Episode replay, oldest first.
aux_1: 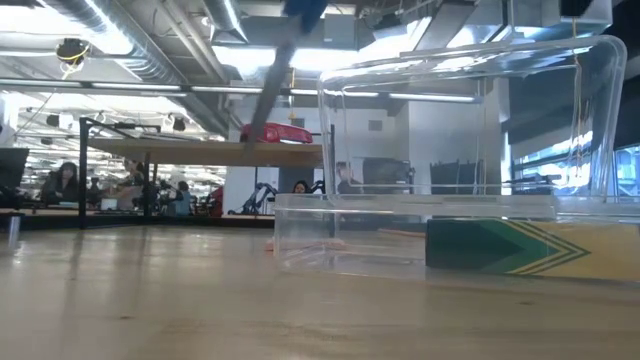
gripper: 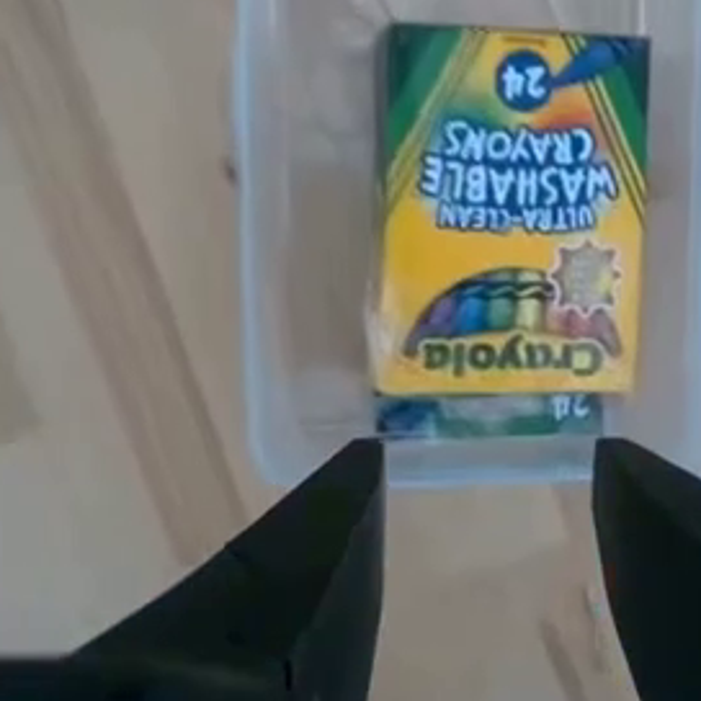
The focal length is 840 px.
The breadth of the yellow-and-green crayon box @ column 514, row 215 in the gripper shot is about seven centimetres.
